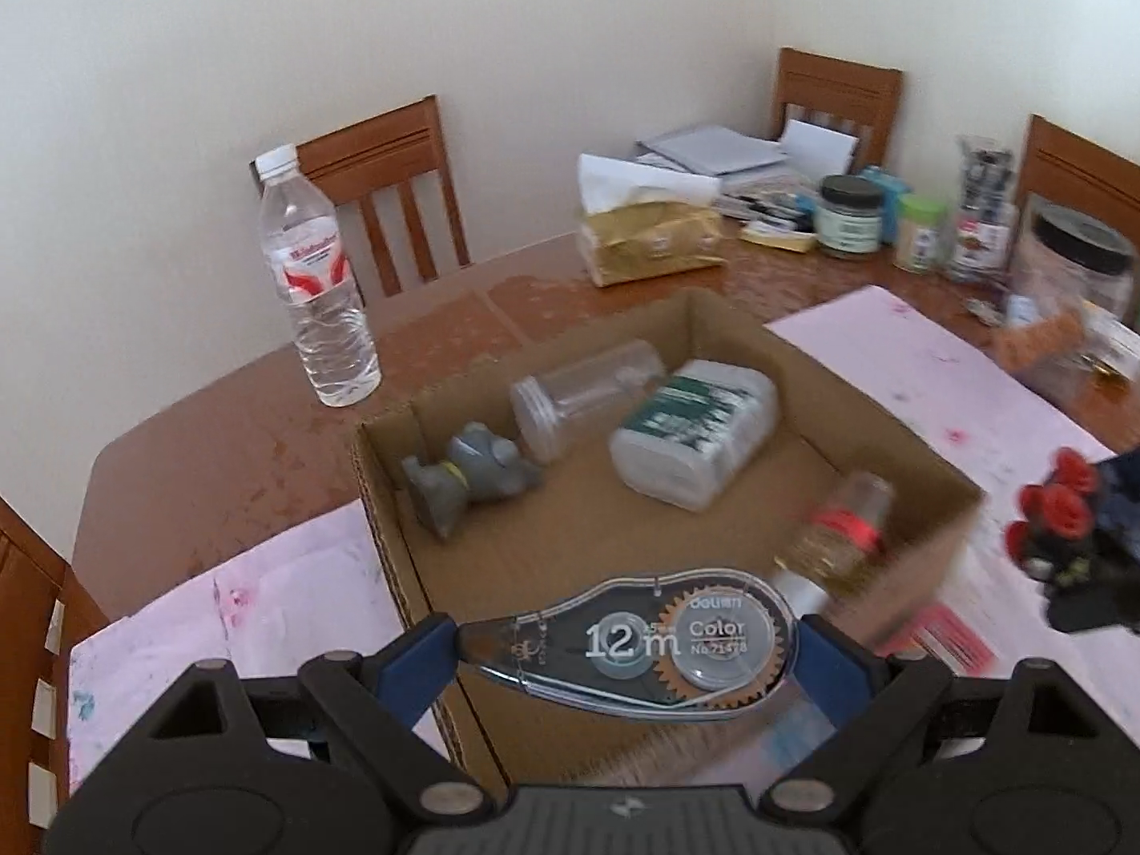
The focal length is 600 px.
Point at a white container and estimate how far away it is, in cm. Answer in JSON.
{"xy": [702, 425], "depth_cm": 31.1}
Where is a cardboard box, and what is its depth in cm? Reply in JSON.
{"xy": [520, 555], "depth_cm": 32.2}
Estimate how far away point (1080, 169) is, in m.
0.73
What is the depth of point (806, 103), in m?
1.24
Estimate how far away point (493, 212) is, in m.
1.22
